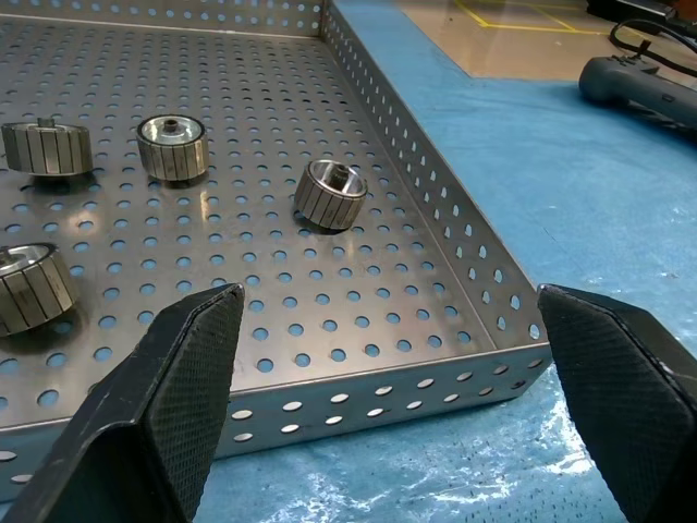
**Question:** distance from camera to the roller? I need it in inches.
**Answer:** Roughly 8.4 in

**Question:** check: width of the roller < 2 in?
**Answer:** Yes

